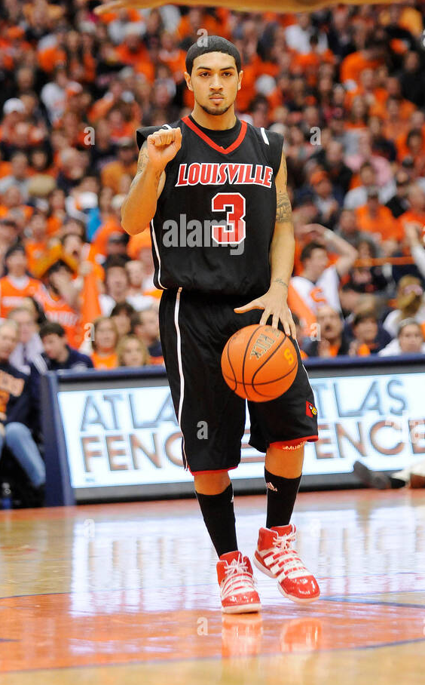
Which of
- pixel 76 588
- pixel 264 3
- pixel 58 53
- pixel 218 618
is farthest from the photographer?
pixel 58 53

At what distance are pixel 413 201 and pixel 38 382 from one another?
550 cm

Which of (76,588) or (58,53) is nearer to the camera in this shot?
(76,588)

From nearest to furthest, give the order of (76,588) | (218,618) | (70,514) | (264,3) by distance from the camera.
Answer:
1. (264,3)
2. (218,618)
3. (76,588)
4. (70,514)

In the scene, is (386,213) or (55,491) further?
(386,213)

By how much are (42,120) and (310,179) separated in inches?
154

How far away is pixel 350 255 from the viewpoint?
14.2m

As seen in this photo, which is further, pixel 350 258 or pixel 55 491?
pixel 350 258

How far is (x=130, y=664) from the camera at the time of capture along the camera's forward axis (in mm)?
4609

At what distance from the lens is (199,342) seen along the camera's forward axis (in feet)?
19.2

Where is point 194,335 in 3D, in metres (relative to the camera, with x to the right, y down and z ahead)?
(-0.08, -0.03, 5.87)

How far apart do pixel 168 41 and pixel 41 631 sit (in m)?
15.2

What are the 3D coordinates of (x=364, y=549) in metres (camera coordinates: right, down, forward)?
(0.81, 1.10, 7.56)

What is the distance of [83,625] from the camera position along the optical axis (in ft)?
18.0

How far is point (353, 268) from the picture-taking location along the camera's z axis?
14060mm

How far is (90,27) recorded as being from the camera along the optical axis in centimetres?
2022

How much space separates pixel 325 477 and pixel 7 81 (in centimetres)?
930

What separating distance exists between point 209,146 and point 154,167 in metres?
0.50

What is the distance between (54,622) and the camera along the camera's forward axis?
219 inches

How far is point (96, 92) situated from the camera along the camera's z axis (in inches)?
756

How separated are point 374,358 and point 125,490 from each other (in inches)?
93.4

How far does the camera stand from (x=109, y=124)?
57.3 feet

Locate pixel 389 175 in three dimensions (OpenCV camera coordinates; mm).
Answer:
(2131, -2002, 16793)
